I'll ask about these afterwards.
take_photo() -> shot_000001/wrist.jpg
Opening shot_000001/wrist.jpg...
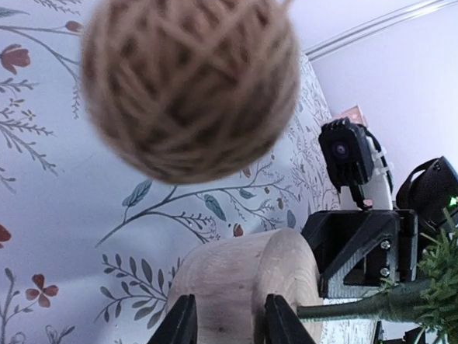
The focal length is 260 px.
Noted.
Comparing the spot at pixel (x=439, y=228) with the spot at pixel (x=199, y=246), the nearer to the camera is the spot at pixel (x=199, y=246).
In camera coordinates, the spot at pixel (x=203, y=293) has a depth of 105 mm.
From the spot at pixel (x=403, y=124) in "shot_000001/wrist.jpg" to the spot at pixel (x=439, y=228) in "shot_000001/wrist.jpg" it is 484 mm.
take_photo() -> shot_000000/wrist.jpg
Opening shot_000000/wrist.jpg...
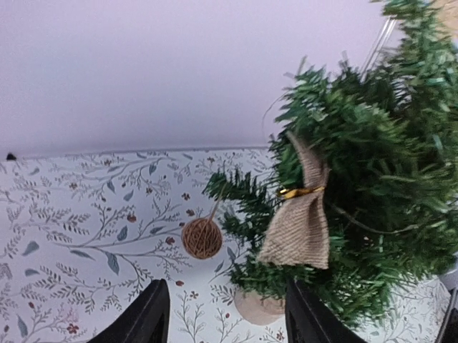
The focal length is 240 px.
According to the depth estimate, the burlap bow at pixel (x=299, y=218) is 128 mm from the camera.
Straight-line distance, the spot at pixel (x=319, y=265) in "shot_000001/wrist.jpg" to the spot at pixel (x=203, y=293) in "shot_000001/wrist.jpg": 132 mm.
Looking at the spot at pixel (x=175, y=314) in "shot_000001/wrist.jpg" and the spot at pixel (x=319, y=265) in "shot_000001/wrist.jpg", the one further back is the spot at pixel (x=319, y=265) in "shot_000001/wrist.jpg".
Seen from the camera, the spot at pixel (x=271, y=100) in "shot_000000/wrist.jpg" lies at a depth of 631 mm.
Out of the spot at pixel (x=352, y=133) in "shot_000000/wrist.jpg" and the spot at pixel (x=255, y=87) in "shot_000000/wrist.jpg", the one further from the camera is the spot at pixel (x=255, y=87) in "shot_000000/wrist.jpg".
